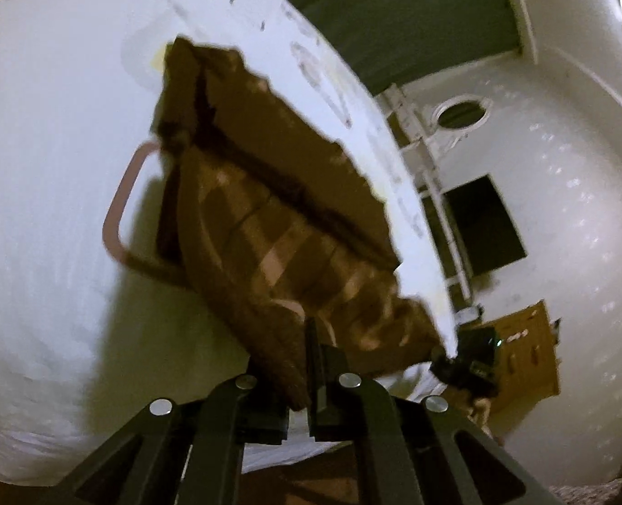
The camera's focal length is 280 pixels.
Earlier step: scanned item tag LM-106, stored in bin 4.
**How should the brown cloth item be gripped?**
Gently, by its near edge

**Please compare the wooden cabinet at <526, 352> and the point at <277, 206> and say which is nearer to the camera.**
The point at <277, 206>.

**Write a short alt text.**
A black gripper reaches a brown patterned cloth item lying on a white sheet.

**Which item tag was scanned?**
LM-106

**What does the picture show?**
A two-fingered black gripper is at the edge of a brown patterned cloth item with a strap-like loop on a pale sheet, with a room and wooden furniture behind.

**I'd like the distance from the camera to the spot at pixel <285, 120>.**
12.3 in.

